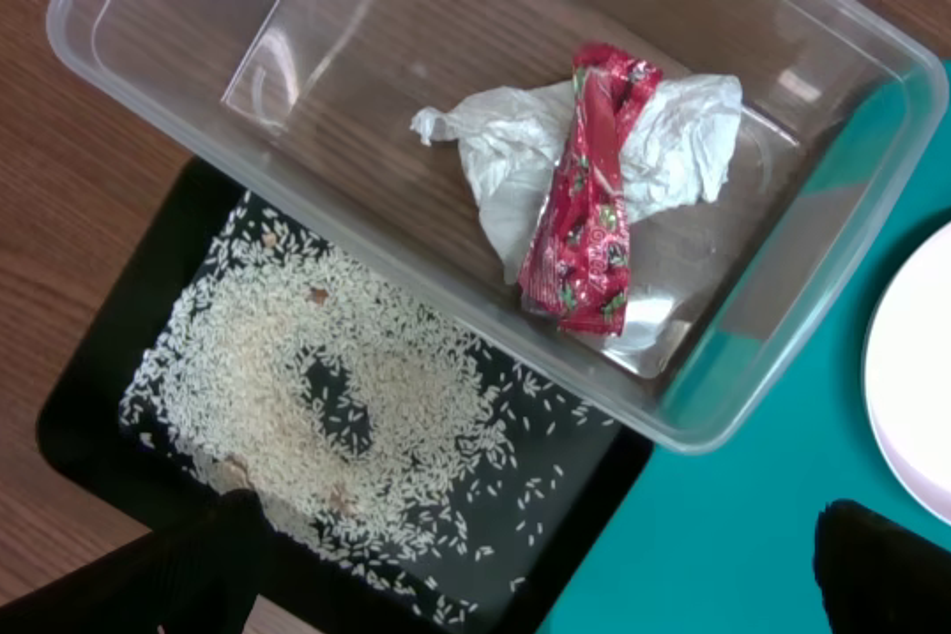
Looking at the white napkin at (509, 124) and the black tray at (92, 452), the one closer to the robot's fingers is the white napkin.
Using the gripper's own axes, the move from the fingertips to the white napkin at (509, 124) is 1.6 cm to the left, 3.8 cm up and 20.1 cm forward.
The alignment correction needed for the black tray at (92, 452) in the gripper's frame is 24.4 cm to the left and 12.7 cm down.
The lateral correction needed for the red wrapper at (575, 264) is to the right.
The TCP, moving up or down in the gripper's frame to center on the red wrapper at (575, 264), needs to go 2.2 cm down.
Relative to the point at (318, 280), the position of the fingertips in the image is lower.
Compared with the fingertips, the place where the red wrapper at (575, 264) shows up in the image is higher.
